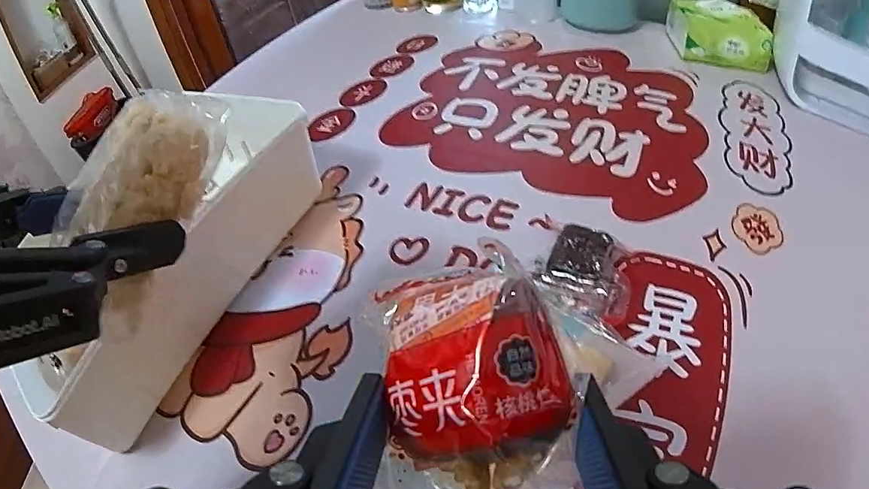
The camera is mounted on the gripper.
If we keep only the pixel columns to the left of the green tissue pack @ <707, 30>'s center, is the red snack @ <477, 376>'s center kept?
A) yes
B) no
A)

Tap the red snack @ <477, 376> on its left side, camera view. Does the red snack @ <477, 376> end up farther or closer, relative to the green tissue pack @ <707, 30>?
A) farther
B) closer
B)

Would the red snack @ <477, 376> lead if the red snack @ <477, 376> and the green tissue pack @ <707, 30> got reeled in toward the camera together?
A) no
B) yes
B)

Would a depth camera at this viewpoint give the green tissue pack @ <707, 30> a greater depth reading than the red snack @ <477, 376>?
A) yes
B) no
A)

